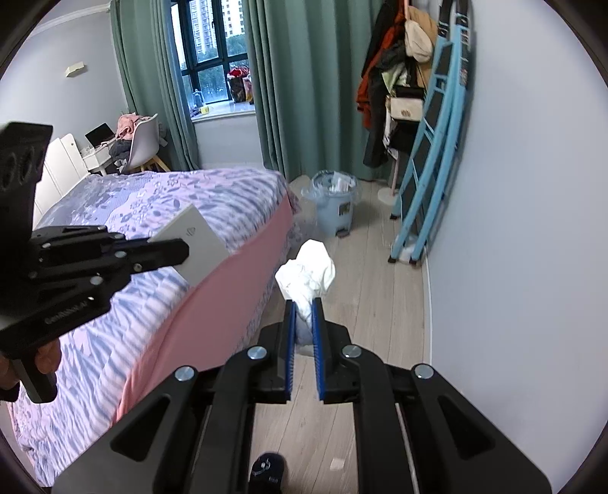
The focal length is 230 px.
Which sits further from the lens, the surface at (410,123) or the surface at (248,328)? surface at (410,123)
Measured from the camera, is the surface at (422,284) farther than the surface at (128,293)? (Y/N) Y
What's the distance to the surface at (274,234) from the camera position? Answer in cm. Leave out the unit. 92.3
Compared with the surface at (302,321), is the surface at (125,315) farther from the camera? (Y/N) Y
What's the length of the vector from the surface at (410,123) to the surface at (274,234)? Answer in cm. Leave out the unit. 95.1
